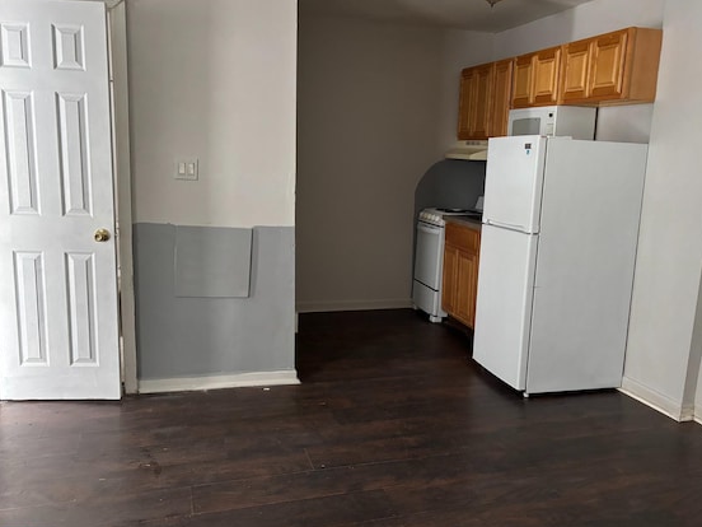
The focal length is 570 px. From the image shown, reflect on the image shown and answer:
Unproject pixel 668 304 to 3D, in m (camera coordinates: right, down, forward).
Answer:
(1.87, 0.24, 3.32)

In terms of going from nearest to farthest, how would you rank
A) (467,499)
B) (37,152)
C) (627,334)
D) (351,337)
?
(467,499) → (37,152) → (627,334) → (351,337)

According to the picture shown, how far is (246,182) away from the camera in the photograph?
11.1 ft

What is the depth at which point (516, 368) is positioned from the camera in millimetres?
3496

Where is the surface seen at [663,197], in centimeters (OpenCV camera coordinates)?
(186, -39, 334)

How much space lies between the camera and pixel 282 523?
2.25 m

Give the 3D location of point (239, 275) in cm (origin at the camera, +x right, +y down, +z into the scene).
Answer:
(-67, 7, 345)

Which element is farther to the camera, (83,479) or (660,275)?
(660,275)

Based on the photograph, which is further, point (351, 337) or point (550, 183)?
point (351, 337)

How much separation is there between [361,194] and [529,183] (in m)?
2.17

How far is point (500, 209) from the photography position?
3.65 metres

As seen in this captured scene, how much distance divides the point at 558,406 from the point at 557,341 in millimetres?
391

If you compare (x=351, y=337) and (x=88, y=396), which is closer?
(x=88, y=396)

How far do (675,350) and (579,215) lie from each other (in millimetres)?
951

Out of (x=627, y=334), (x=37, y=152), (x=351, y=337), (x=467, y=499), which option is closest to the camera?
(x=467, y=499)

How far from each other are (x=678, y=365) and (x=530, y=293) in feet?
3.00

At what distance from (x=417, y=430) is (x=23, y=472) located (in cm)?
187

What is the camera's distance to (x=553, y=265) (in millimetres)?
3421

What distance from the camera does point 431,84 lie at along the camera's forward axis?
524cm

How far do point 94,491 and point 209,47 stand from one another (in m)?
2.33

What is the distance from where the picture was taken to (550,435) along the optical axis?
303cm

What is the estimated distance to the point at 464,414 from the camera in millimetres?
3260

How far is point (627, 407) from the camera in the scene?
11.2ft
